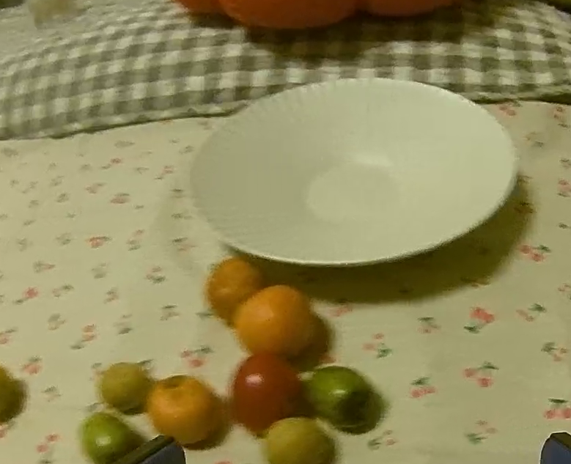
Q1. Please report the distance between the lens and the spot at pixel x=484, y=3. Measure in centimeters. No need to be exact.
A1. 51 cm

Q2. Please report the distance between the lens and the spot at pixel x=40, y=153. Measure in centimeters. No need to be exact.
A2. 53 cm

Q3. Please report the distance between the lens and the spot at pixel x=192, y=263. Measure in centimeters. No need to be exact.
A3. 35 cm

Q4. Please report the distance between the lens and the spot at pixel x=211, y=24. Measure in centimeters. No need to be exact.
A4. 53 cm

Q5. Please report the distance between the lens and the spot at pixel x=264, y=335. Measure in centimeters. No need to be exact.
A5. 27 cm

